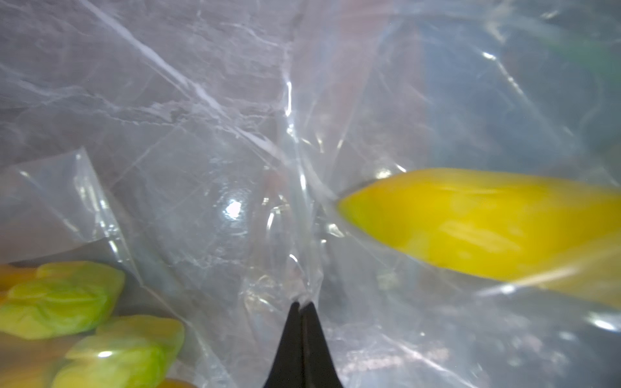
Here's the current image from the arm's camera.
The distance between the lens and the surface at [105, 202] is 12.4 cm.
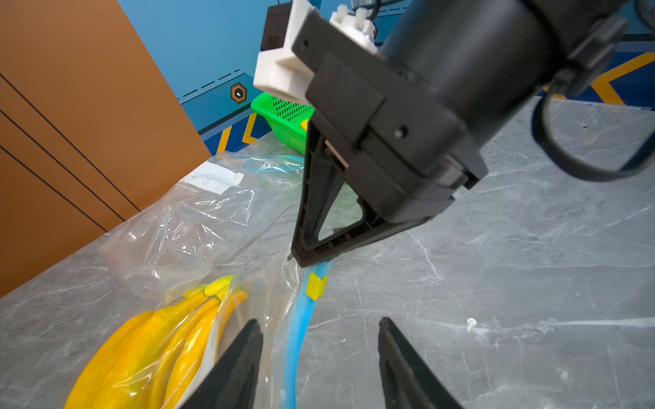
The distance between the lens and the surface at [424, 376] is 6.5 cm.
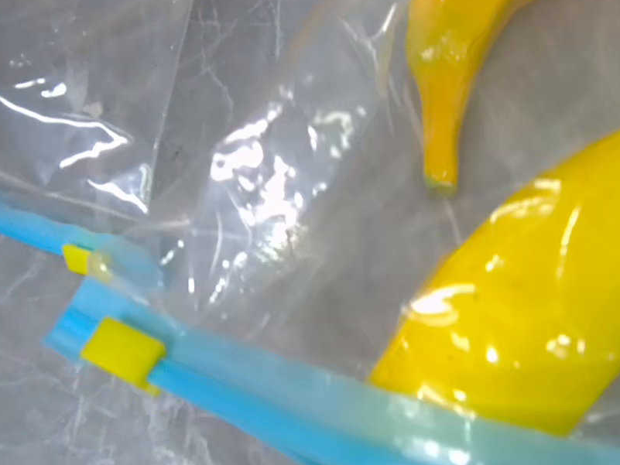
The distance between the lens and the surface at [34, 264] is 18.1 cm.
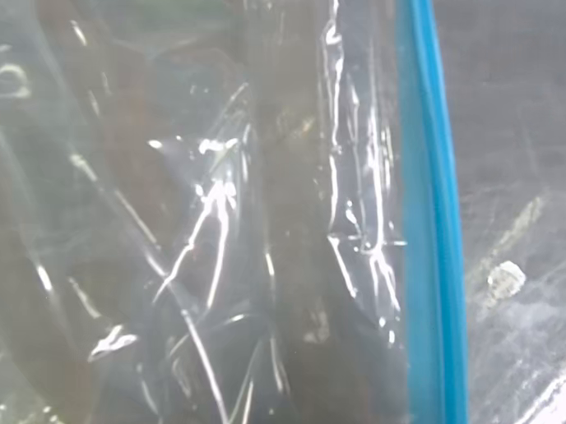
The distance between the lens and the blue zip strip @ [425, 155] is 14.3 cm.
